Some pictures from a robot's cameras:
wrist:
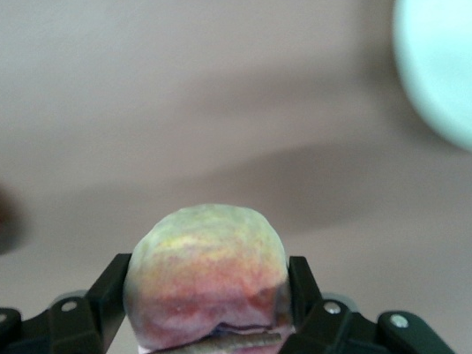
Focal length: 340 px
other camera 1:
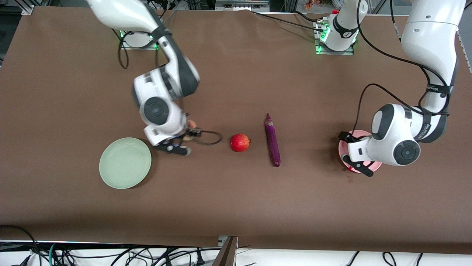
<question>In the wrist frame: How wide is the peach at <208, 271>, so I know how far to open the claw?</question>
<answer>4.5 centimeters</answer>
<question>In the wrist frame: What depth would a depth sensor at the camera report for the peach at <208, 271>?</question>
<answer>11.8 centimeters</answer>
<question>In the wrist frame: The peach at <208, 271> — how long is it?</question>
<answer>6.3 centimeters</answer>
